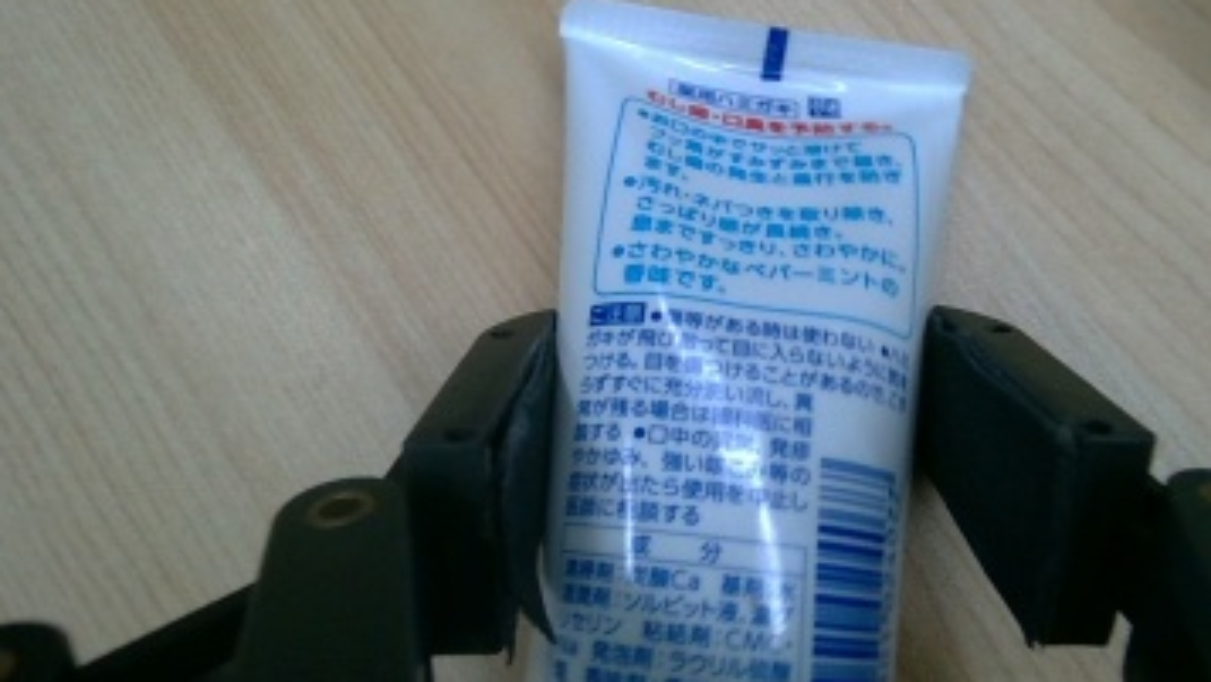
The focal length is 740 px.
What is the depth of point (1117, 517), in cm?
6.6
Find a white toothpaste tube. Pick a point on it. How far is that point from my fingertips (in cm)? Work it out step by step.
Where the fingertips would meet: pixel (742, 354), depth ≈ 11.2 cm
White toothpaste tube: pixel (761, 134), depth ≈ 8.8 cm
Forward = object depth - fingertip depth = 8.8 - 11.2 = -2.4 cm
Right of the fingertips ≈ 0.0 cm
Down from the fingertips ≈ -2.8 cm
Distance = sqrt(forward^2 + right^2 + down^2) = sqrt((-2.4)^2 + 0.0^2 + (-2.8)^2) = 3.7 cm
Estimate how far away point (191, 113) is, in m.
0.12
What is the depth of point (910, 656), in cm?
10.3
